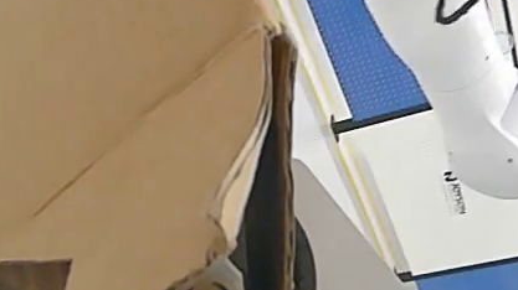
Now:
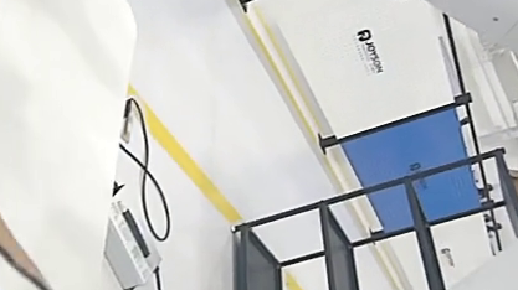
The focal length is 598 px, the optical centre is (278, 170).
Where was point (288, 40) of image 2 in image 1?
[375, 173]
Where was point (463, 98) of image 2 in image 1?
out of view
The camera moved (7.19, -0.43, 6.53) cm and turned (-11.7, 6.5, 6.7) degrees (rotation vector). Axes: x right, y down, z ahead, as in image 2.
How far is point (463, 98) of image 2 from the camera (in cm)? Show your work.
Same point in image 1: out of view, so can't triangulate
Depth: about 371.3 cm
